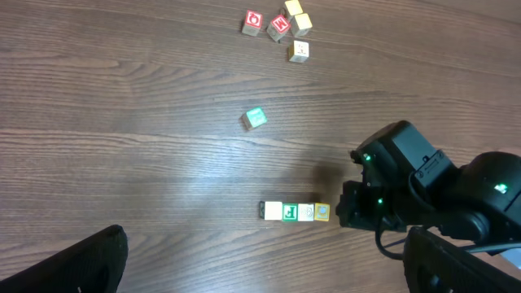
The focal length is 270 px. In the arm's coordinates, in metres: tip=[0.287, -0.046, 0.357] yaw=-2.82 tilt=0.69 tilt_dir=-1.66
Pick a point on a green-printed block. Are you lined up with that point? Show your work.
Green-printed block: at (290, 207)
Where the gripper would land if it went straight down: (192, 201)
Gap right in the picture ≈ 0.162 m
Gap up in the picture ≈ -0.011 m
Picture right, in the arm's axes = (cos(yaw), sin(yaw)) = (cos(-2.82), sin(-2.82)) = (-0.949, -0.316)
Picture up, in the arm's axes = (-sin(yaw), cos(yaw)) = (0.316, -0.949)
Move = gap right · picture right + gap up · picture up = 0.162 · (-0.949, -0.316) + (-0.011) · (0.316, -0.949) = (-0.157, -0.041) m
Goal = tip + move = (0.287, -0.046) + (-0.157, -0.041) = (0.130, -0.087) m
Distance to move = √((-0.157)² + (-0.041)²) = 0.162 m
Lined up (within 0.02 m)? 0.162 ≥ 0.02, so no
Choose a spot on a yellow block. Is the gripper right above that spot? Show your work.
Yellow block: at (322, 208)
Where the gripper would land if it went straight down: (192, 201)
Gap right in the picture ≈ 0.225 m
Gap up in the picture ≈ -0.013 m
Picture right, in the arm's axes = (cos(yaw), sin(yaw)) = (cos(-2.82), sin(-2.82)) = (-0.949, -0.316)
Picture up, in the arm's axes = (-sin(yaw), cos(yaw)) = (0.316, -0.949)
Move = gap right · picture right + gap up · picture up = 0.225 · (-0.949, -0.316) + (-0.013) · (0.316, -0.949) = (-0.218, -0.059) m
Goal = tip + move = (0.287, -0.046) + (-0.218, -0.059) = (0.069, -0.105) m
Distance to move = √((-0.218)² + (-0.059)²) = 0.226 m
Lined up (within 0.02 m)? 0.226 ≥ 0.02, so no
